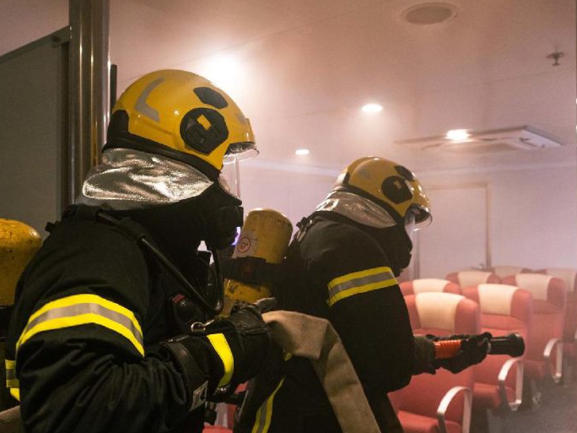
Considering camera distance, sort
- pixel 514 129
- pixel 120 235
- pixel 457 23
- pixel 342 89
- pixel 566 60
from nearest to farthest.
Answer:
pixel 120 235
pixel 457 23
pixel 566 60
pixel 342 89
pixel 514 129

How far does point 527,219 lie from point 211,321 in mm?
7150

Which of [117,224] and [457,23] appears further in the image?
[457,23]

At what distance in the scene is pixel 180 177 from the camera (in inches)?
45.0

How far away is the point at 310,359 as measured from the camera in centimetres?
165

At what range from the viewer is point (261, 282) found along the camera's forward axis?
1609mm

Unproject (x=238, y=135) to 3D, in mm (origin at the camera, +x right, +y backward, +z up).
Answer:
(-115, -1301, 184)

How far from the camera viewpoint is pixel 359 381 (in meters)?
1.60

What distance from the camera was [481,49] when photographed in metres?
2.77

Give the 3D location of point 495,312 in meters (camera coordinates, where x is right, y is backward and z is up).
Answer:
(1.82, -5.11, -0.85)

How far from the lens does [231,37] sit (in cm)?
251

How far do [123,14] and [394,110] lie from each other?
7.67 ft

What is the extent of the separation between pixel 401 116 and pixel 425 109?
0.80ft

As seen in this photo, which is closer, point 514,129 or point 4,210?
point 4,210

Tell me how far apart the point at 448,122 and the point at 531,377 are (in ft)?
7.37

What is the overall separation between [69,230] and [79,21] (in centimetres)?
97

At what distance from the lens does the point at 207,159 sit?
123 cm

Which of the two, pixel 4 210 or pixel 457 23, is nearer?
pixel 4 210

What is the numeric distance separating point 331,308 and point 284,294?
0.19m

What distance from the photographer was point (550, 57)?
2.90 m

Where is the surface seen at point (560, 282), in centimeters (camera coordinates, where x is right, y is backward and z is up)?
(274, -590, -67)

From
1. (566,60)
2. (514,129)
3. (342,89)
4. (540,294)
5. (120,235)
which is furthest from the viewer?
(540,294)

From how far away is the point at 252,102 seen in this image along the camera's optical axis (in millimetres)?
3871
